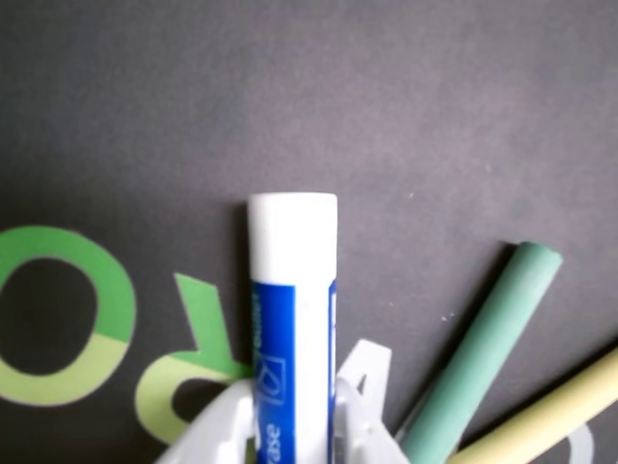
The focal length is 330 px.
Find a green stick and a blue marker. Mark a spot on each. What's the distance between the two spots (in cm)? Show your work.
Green stick: pixel (483, 359), depth: about 8.0 cm
Blue marker: pixel (293, 329), depth: about 6.5 cm
Difference across the image: about 4.6 cm
Depth difference = 8.0 - 6.5 = 1.5 cm
Total distance = sqrt(difference across the image^2 + depth difference^2) = sqrt(4.6^2 + 1.5^2) = 4.8 cm
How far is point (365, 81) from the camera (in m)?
0.080
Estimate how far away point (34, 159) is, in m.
0.071
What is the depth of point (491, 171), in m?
0.086
